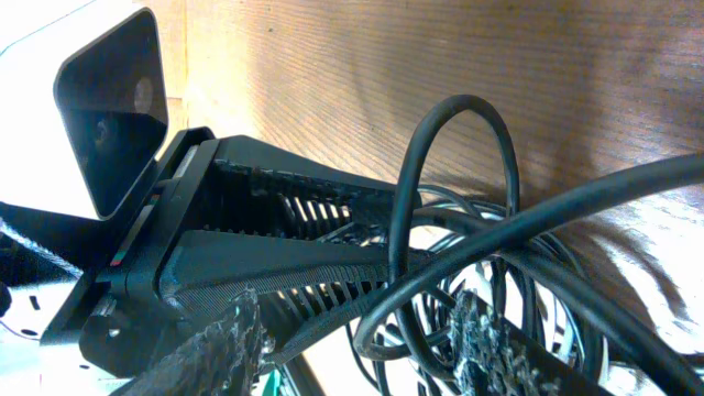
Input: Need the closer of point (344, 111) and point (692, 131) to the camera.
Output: Point (692, 131).
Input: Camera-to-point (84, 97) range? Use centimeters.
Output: Approx. 8 cm.
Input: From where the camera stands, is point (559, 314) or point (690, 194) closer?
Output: Point (690, 194).
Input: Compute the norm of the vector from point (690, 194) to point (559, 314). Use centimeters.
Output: Approx. 6 cm.
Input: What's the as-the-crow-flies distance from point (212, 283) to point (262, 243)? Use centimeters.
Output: Approx. 2 cm.
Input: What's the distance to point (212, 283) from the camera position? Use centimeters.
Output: Approx. 10 cm.
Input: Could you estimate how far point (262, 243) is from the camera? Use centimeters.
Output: Approx. 11 cm.
